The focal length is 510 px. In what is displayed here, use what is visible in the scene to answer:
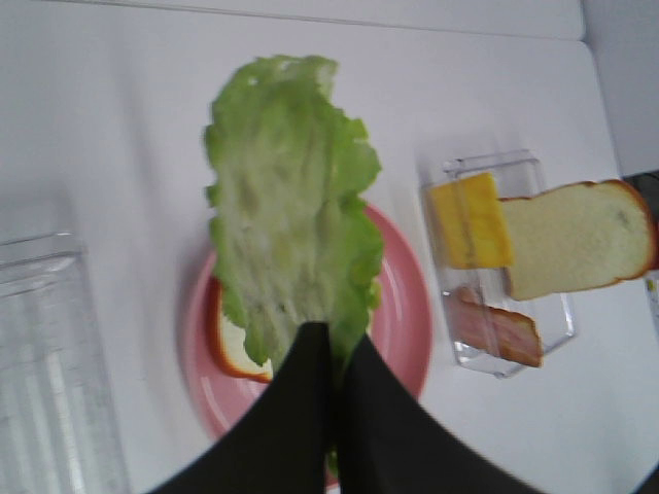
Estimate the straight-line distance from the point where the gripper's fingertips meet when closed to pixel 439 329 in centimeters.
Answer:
37.4

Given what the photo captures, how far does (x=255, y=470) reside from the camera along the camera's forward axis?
0.063 meters

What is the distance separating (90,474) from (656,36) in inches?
30.90

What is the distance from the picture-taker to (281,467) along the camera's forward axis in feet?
0.210

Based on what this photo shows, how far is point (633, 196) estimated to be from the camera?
17.87 inches

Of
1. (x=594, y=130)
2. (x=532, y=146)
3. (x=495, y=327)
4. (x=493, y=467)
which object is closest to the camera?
(x=493, y=467)

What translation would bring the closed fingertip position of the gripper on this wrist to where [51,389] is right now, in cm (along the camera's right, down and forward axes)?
(-15.3, 6.0, 16.5)

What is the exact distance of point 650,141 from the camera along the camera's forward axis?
69.3 cm

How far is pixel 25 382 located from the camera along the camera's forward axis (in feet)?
0.916

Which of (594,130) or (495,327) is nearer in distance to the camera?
(495,327)

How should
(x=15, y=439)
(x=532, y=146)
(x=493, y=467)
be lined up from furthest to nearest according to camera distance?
(x=532, y=146) → (x=15, y=439) → (x=493, y=467)

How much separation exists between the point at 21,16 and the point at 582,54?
684 mm

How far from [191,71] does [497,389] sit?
40.9cm

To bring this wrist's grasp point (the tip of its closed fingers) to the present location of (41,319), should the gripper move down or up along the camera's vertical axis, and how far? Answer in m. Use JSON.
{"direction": "down", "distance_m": 0.022}

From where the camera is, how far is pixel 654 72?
2.229 feet

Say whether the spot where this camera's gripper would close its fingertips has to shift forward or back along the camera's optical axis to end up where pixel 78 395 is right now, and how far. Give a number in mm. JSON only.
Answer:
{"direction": "forward", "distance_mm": 172}

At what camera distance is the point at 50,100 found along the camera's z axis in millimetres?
309

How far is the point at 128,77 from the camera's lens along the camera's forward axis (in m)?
0.339

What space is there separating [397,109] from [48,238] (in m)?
0.318

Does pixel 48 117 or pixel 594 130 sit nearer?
pixel 48 117

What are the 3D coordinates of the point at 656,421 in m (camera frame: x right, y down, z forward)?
(0.445, 0.267, 0.692)

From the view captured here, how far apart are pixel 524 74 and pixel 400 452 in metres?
0.636

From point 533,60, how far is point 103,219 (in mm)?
548

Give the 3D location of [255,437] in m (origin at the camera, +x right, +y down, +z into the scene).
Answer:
(-0.010, 0.030, 0.072)

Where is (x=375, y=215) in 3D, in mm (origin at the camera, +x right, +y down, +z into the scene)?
(38, -7, 404)

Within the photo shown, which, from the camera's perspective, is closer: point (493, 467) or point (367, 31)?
point (493, 467)

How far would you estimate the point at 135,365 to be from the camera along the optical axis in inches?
12.36
